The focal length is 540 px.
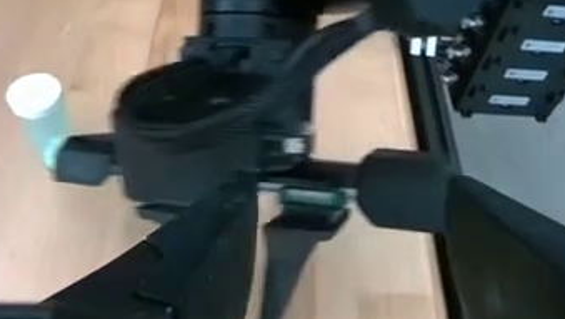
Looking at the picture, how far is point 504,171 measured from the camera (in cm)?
145.4

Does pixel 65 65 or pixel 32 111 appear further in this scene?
pixel 65 65

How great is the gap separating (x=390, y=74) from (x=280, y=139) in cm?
24.5

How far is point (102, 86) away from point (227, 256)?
323 mm

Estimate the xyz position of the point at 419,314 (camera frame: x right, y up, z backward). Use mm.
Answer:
(75, -85, -302)

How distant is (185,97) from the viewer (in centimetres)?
18.5

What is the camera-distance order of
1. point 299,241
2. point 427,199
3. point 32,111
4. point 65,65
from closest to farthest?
point 427,199 < point 299,241 < point 32,111 < point 65,65

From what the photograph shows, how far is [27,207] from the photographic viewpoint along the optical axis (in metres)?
0.32

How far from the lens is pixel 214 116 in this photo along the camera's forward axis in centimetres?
17.4

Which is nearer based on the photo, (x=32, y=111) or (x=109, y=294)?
(x=109, y=294)

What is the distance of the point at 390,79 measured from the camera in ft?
1.33

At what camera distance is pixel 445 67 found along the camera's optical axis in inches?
23.33

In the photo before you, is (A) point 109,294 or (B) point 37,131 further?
(B) point 37,131

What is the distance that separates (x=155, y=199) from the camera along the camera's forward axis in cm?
19.4

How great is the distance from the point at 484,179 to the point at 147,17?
121.0 centimetres

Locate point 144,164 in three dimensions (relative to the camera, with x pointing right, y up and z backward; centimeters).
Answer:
(-4.7, -0.1, -18.6)

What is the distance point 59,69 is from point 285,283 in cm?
24.0

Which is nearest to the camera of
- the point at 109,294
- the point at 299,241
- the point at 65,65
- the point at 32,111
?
the point at 109,294

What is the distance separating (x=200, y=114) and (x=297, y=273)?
0.341ft

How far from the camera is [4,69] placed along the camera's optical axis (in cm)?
37.8

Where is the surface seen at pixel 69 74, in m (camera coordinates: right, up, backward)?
(-0.150, 0.060, -0.381)

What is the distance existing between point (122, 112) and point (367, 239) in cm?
18.8

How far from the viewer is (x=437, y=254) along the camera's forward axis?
32.4 cm
